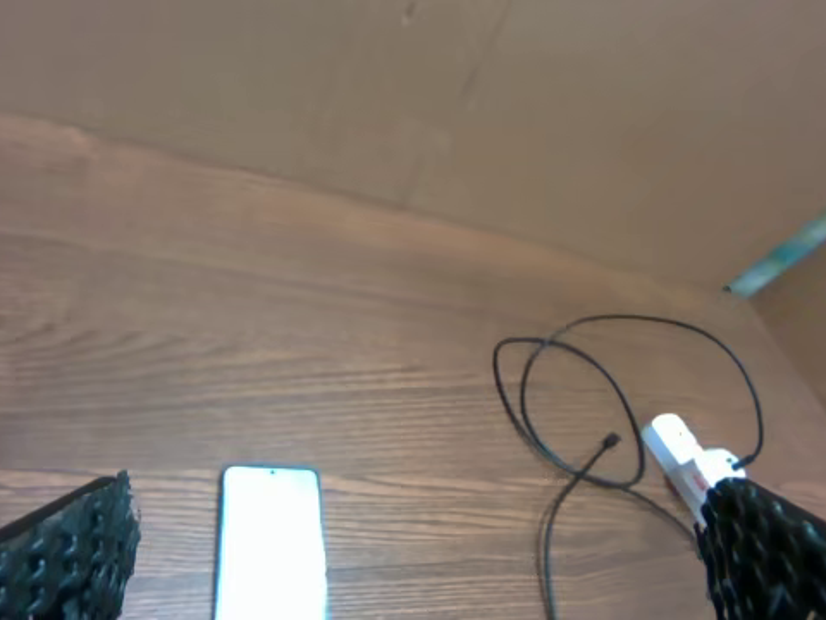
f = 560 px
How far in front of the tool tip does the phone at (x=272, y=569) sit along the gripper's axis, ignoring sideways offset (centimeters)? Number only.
20.2
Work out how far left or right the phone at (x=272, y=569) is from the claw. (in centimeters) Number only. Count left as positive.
+9.1
